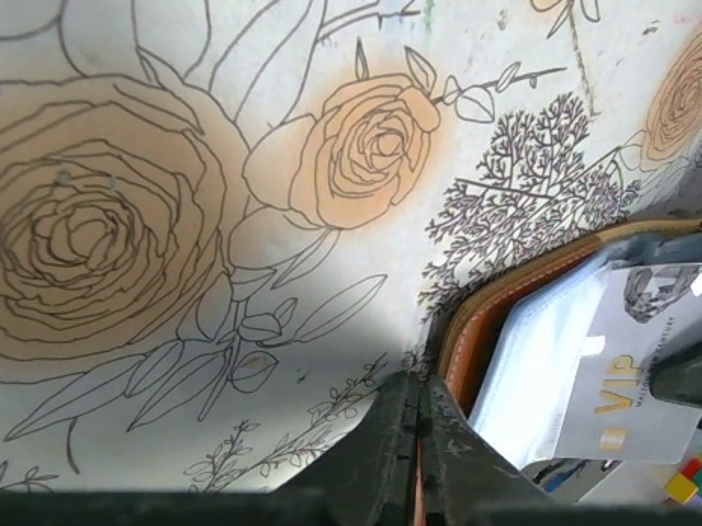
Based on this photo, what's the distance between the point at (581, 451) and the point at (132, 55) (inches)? 7.8 in
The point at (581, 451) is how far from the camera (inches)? 8.5 in
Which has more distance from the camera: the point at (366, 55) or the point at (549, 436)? the point at (549, 436)
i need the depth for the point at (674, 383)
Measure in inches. 7.6 in
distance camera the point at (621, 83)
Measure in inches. 5.3 in
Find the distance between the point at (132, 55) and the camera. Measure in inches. 2.8 in
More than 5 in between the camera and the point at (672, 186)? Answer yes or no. yes
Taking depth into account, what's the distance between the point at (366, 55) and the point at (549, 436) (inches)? 6.2 in
